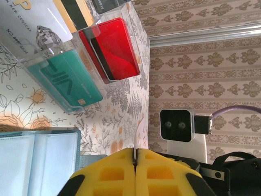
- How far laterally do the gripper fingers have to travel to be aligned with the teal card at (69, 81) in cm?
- left: 7.9 cm
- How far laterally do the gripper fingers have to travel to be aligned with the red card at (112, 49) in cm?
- left: 2.7 cm
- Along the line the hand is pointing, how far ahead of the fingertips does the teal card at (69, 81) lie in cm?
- 11.6 cm
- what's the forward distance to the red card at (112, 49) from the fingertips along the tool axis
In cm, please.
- 14.1 cm
